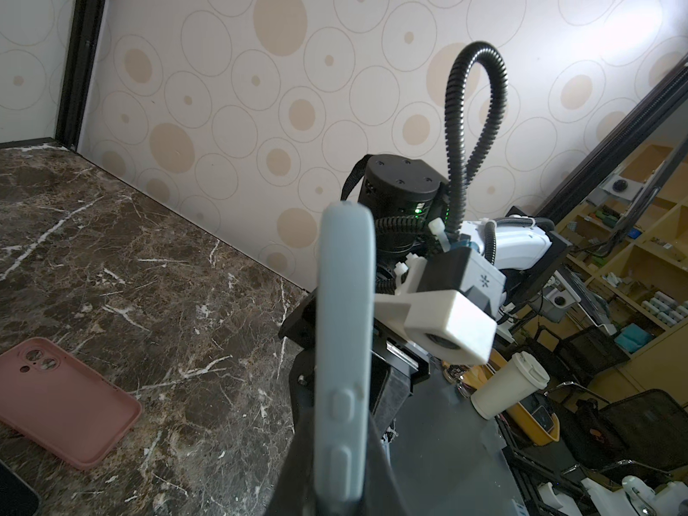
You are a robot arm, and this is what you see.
Query: Which is nearer to the camera, would you say: the point at 197,239 or the pink case seen at 54,402?
Result: The pink case seen at 54,402.
Query: Give the depth of the point at 298,254 relative to the camera.
Result: Roughly 77.2 centimetres.
Query: i need the depth for the point at 606,500
Result: Roughly 75.0 centimetres.
Query: Which is the closer of the two, the point at 343,26 or the point at 502,369?
Result: The point at 343,26.
Query: Estimate how far from the lens the point at 467,335 is.
Result: Roughly 13.1 centimetres.
Query: What's the straight distance from the pink case seen at 54,402 over to the point at 197,239?
Result: Roughly 37.4 centimetres.
